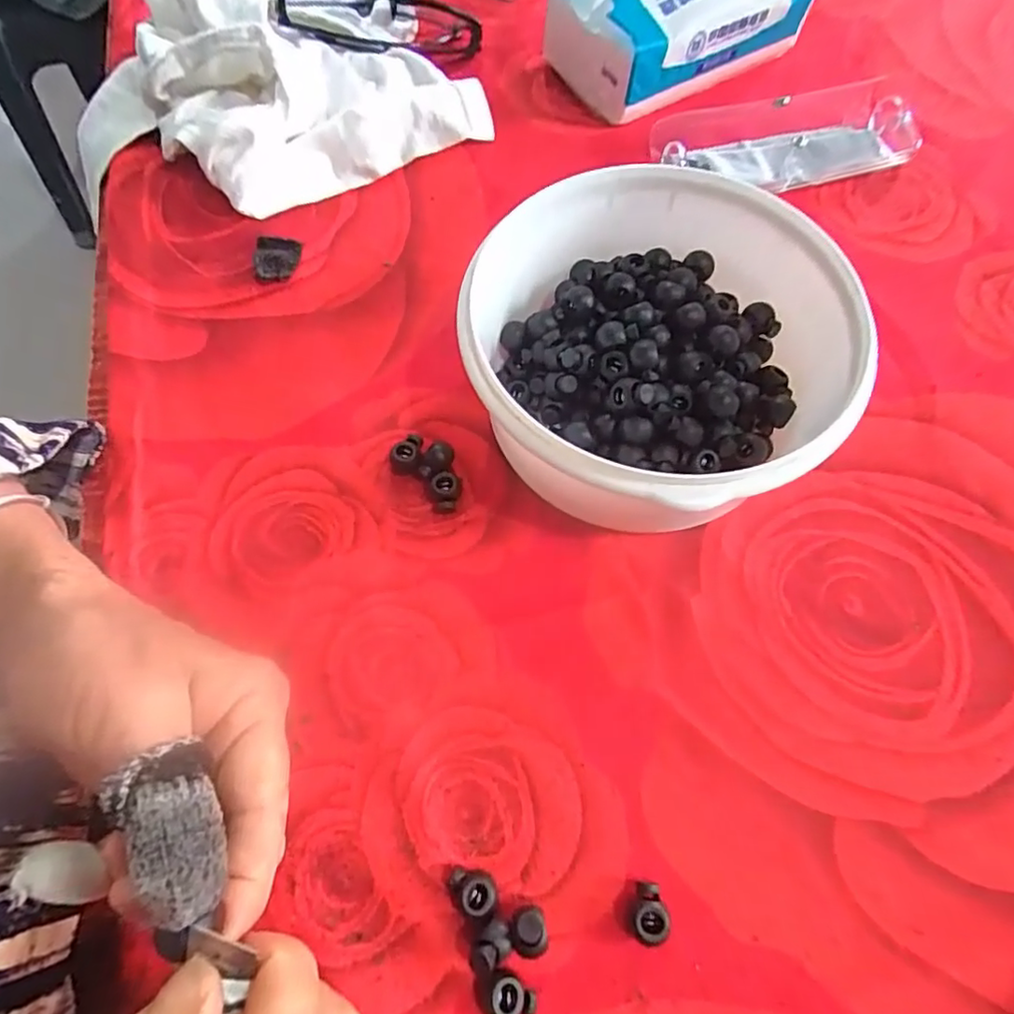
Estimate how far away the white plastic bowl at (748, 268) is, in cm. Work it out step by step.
Edges: (458, 348), (879, 348)
Real span ≈ 19.3 cm
Span in pixels = 879 - 458 = 421 px
Focal length ≈ 590 px
Depth = focal length * real span / span in pixels = 590 * 19.3 / 421 = 27.0 cm
